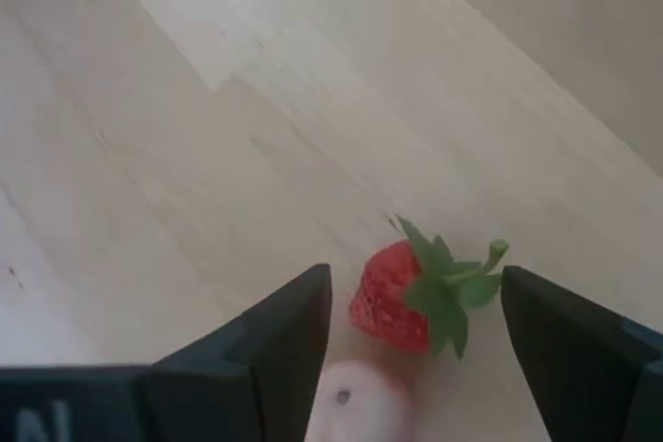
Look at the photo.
Question: In the gripper's own frame, what is the left/right and up/down move toward the red berry?
Answer: Shift 1.2 centimetres left and 1.0 centimetres down.

Question: How far sideways must you move the gripper to be aligned with the stem?
Answer: I'd say 1.0 centimetres right.

Question: Along the approach vector, what's the offset from the TCP to the stem?
Answer: Estimated 0.8 centimetres.

